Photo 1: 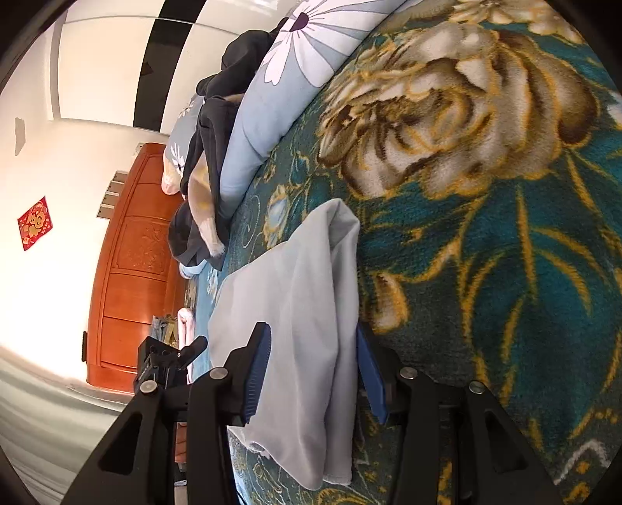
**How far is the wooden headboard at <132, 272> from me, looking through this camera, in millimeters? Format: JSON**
{"result_mm": 1121}

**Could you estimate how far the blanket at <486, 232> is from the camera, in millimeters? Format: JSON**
{"result_mm": 75}

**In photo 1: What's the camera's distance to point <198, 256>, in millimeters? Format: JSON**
{"result_mm": 464}

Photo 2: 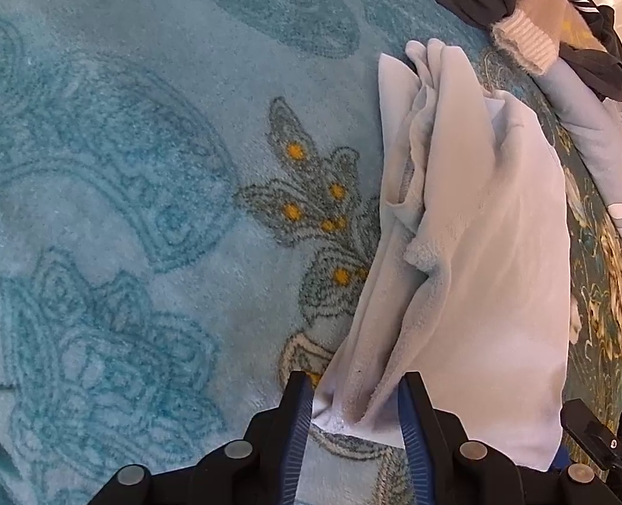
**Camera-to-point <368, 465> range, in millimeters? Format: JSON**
{"result_mm": 133}

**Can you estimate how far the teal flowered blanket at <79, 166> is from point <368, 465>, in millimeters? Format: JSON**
{"result_mm": 163}

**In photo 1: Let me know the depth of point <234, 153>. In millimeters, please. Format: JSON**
{"result_mm": 334}

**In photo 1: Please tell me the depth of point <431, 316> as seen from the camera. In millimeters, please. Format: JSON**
{"result_mm": 91}

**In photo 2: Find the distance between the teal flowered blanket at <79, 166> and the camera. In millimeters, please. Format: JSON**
{"result_mm": 108}

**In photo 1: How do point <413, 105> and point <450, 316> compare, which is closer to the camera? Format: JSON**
{"result": "point <450, 316>"}

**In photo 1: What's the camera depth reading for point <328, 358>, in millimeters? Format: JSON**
{"result_mm": 114}

